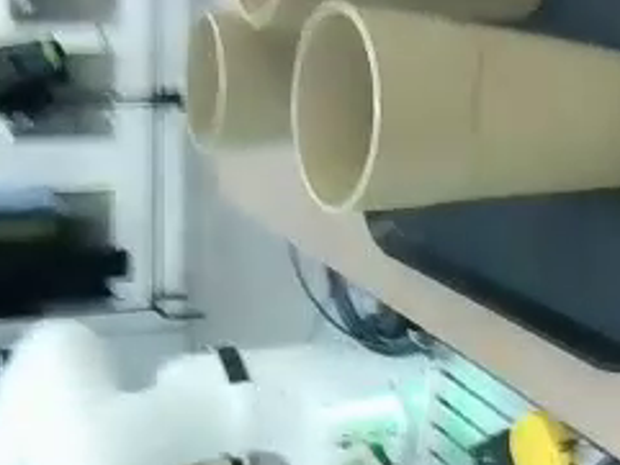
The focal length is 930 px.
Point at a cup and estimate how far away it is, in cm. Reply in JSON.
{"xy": [420, 111], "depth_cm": 34.2}
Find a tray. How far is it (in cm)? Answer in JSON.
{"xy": [598, 271], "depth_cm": 45.4}
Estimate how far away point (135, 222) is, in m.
4.17
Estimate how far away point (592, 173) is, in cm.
39.9
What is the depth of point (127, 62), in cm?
405.3
